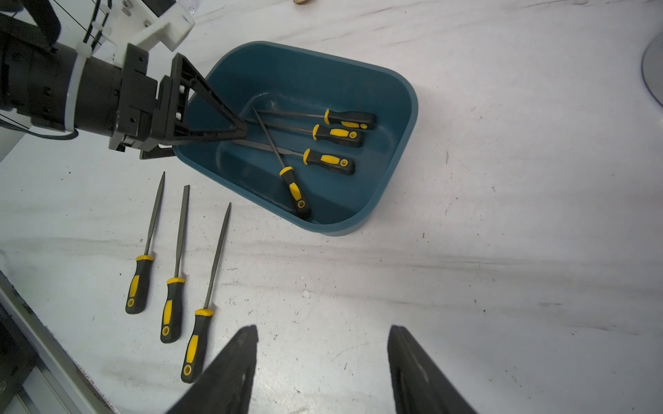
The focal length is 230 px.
Sideways adjustment for the slanted file at [281, 165]?
(A) 0.056 m right (B) 0.056 m left

B

How far should I advance the hand so its fingertips are level with the slanted file at [281, 165]?
(A) 0.341 m (B) 0.218 m

B

